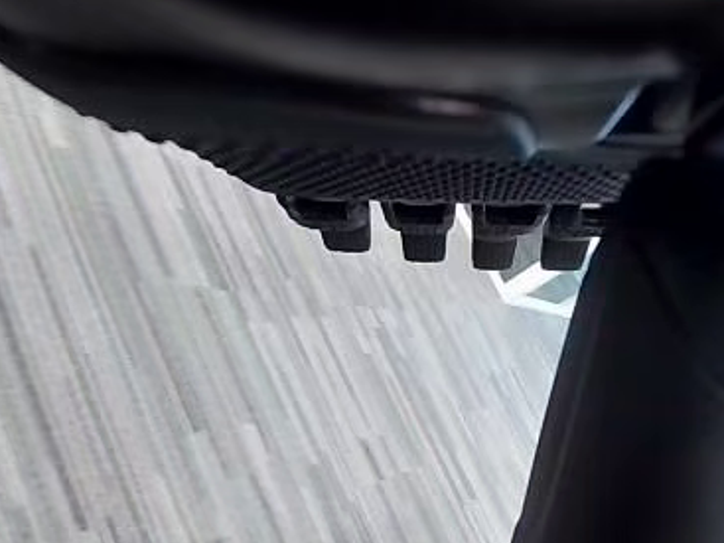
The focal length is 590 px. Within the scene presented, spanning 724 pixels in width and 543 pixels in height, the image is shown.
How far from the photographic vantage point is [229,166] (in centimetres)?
8.2

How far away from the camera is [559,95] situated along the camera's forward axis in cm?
5.0

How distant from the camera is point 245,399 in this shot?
113.6 centimetres

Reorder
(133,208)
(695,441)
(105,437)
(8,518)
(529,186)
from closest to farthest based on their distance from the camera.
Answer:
(695,441) < (529,186) < (8,518) < (105,437) < (133,208)

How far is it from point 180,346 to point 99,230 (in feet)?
0.79

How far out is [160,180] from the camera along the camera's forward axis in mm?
1327

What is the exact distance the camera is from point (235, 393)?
112.6cm

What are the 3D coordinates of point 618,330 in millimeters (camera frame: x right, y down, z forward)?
(22, 5, 48)

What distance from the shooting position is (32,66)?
0.06 meters

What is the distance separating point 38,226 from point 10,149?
0.15 metres

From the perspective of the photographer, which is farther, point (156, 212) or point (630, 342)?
point (156, 212)

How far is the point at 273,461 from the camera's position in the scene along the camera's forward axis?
109.7 centimetres

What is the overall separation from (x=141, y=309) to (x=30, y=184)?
250 mm

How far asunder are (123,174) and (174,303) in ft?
0.93

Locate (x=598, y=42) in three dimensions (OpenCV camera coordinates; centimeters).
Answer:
(1.8, -1.8, 4.5)

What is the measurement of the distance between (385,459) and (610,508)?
53.88 inches

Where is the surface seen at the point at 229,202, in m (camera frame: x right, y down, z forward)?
(-0.296, -0.154, 1.474)

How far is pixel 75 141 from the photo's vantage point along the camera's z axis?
1.21 metres

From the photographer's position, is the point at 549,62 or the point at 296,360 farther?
the point at 296,360

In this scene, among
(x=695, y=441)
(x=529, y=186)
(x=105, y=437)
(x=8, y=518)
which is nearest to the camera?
(x=695, y=441)

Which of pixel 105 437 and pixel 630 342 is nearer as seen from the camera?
pixel 630 342

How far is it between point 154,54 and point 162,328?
1099mm

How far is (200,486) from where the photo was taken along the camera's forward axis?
0.96 metres
